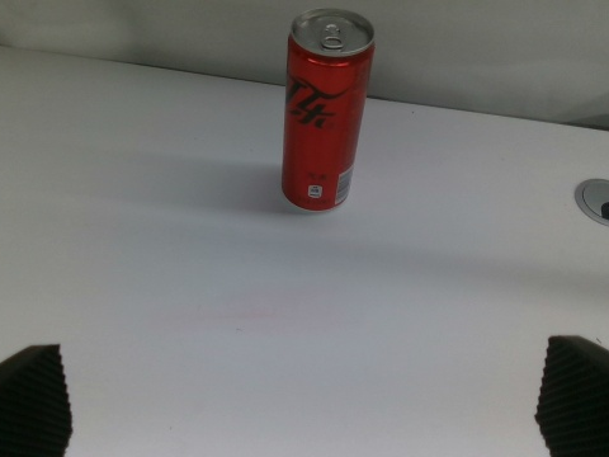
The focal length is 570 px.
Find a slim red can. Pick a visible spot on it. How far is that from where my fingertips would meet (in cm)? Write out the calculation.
Where the fingertips would meet: at (311, 386), depth ~ 11.9 cm
Slim red can: at (331, 32), depth ~ 36.9 cm
Forward = object depth - fingertip depth = 36.9 - 11.9 = 25.0 cm
Right of the fingertips ~ 2.9 cm
Down from the fingertips ~ -16.0 cm
Distance = sqrt(forward**2 + right**2 + down**2) = sqrt(25.0**2 + 2.9**2 + (-16.0)**2) = 29.8 cm
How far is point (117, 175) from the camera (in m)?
0.488
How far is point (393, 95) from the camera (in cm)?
60.5
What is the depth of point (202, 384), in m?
0.369
